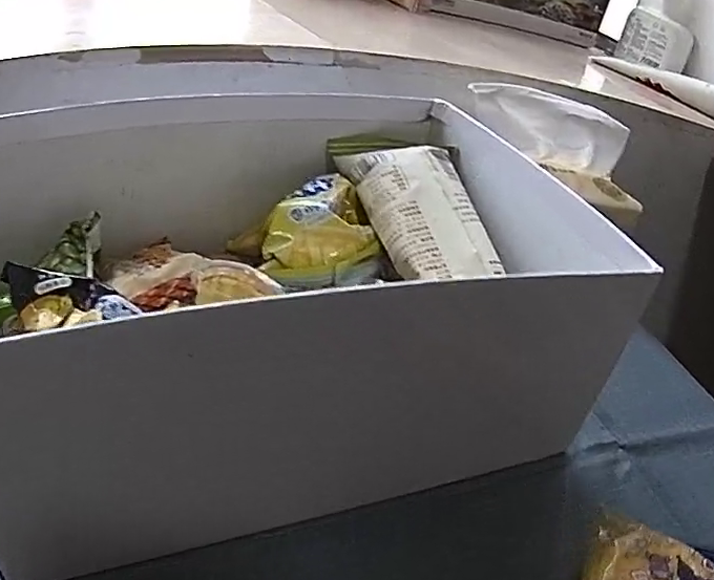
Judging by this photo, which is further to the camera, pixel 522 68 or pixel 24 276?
pixel 522 68

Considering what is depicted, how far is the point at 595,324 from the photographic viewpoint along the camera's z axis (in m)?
0.267

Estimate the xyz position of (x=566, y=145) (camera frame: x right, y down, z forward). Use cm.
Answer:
(15.3, -11.5, 46.2)

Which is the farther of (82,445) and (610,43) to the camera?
(610,43)

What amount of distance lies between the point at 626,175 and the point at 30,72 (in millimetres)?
553

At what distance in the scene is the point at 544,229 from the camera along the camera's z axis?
0.336m

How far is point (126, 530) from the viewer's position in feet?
0.703

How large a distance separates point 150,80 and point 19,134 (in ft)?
0.432

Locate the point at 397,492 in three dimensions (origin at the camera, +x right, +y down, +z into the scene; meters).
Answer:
(0.018, 0.090, 0.278)

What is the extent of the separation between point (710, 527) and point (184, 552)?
27.8 centimetres

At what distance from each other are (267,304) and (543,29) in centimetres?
81.7

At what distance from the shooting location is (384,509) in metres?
0.275

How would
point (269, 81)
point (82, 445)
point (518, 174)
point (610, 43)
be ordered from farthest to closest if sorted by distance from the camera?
point (610, 43) > point (269, 81) > point (518, 174) > point (82, 445)

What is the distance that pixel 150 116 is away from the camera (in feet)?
1.108

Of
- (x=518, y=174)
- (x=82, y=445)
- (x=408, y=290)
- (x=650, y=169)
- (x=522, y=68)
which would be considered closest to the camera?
(x=82, y=445)

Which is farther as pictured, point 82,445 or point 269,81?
point 269,81

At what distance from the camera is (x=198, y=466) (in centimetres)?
21.3

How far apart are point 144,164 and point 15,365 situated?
0.704 feet

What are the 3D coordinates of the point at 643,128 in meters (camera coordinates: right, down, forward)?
(0.285, -0.181, 0.606)

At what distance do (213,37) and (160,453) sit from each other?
13.71 inches

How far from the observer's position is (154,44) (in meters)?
0.412

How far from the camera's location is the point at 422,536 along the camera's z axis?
0.872 ft

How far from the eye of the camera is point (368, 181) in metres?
0.370
